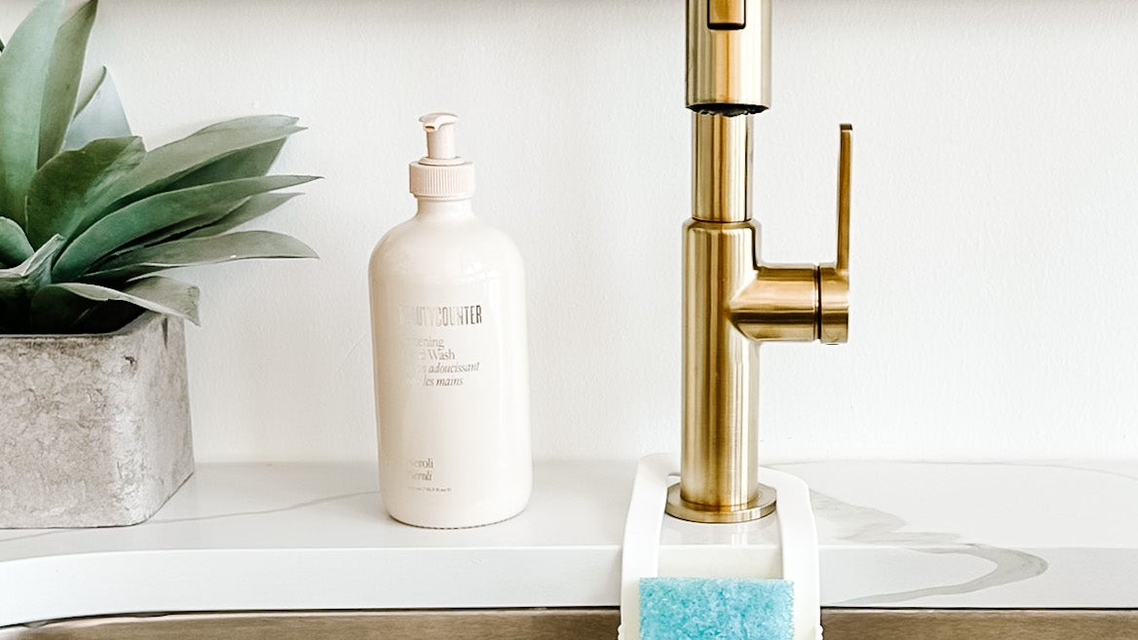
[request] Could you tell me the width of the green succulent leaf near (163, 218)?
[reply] ~3.8 centimeters
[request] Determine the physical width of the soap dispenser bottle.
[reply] ~7.3 centimeters
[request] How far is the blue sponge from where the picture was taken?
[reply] ~77.6 centimeters
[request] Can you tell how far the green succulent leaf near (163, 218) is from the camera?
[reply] ~85.7 centimeters
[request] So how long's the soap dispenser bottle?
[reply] ~19.8 centimeters
